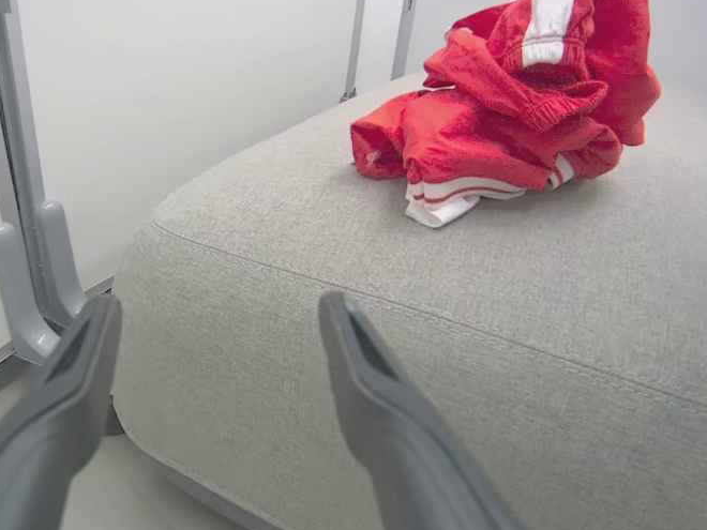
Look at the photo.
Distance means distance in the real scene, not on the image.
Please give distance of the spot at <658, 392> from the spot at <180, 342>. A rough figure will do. Looks like 29 cm.
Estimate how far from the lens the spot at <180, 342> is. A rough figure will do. 38 cm from the camera.
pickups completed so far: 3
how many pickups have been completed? 3 pickups
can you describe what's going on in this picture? a crumpled bundle of red and white fabric is sitting on a big grey upholstered surface. two grey gripper fingers reach in from the bottom, and there are pale panels with grey metal-looking trim behind.
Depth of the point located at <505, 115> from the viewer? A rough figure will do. Its depth is about 38 cm.
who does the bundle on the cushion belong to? i can't tell who owns it from a photo.
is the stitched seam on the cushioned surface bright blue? no, the seam is grey like the fabric around it.
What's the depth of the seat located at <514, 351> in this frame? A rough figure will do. It's roughly 32 cm from the lens.
